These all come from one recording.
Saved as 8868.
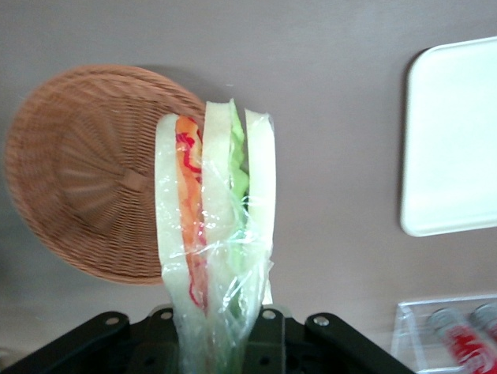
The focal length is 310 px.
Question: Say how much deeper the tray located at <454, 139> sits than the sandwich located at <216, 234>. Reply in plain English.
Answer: With the sandwich located at <216, 234> set to zero depth, the tray located at <454, 139> sits at 29.9 cm.

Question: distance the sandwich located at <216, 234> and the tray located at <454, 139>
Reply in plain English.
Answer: The sandwich located at <216, 234> and the tray located at <454, 139> are 42.4 cm apart.

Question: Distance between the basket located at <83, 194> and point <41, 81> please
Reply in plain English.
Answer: The actual distance between the basket located at <83, 194> and point <41, 81> is close to 15.1 cm.

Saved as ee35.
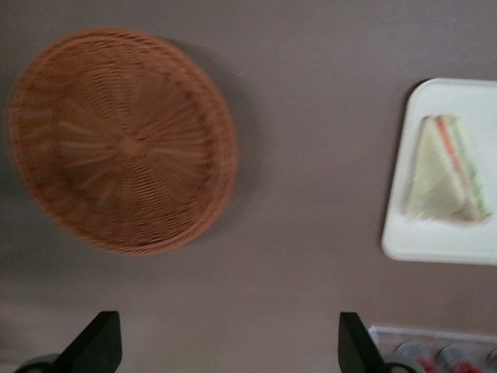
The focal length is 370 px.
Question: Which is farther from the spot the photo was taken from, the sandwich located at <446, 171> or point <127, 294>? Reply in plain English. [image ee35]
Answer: Of the sandwich located at <446, 171> and point <127, 294>, the one sitting further away is point <127, 294>.

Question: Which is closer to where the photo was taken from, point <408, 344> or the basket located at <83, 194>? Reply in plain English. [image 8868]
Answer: Of point <408, 344> and the basket located at <83, 194>, the one in front from the camera's view is the basket located at <83, 194>.

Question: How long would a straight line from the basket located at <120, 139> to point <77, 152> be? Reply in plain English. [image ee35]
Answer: The distance of the basket located at <120, 139> from point <77, 152> is about 6.6 cm.

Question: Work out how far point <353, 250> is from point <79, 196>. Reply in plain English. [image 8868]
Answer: As the crow flies, point <353, 250> to point <79, 196> is 41.7 cm.

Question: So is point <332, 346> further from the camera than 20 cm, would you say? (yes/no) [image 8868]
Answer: no

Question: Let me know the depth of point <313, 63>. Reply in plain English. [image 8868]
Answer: The range from the camera to point <313, 63> is 37.4 cm.

